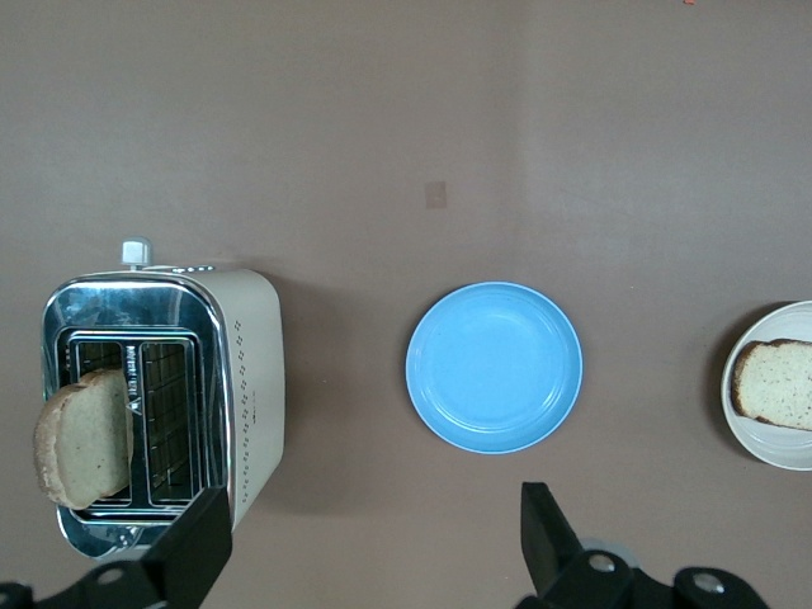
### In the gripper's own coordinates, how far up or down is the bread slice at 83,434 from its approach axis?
5.3 cm down

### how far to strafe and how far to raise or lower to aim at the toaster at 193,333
16.2 cm to the left / 2.4 cm up

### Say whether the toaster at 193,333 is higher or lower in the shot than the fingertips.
higher

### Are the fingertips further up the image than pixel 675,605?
yes

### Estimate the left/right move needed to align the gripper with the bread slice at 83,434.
24.4 cm to the left

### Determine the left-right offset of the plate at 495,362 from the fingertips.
10.8 cm to the right

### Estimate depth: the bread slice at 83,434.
37.8 cm

